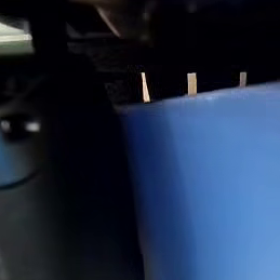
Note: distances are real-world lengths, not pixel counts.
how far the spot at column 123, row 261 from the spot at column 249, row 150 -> Approximately 35 mm.
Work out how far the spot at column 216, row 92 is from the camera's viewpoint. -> That's 68 mm.
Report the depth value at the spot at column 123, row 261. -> Roughly 70 mm from the viewpoint.
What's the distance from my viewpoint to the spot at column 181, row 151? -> 69 mm.
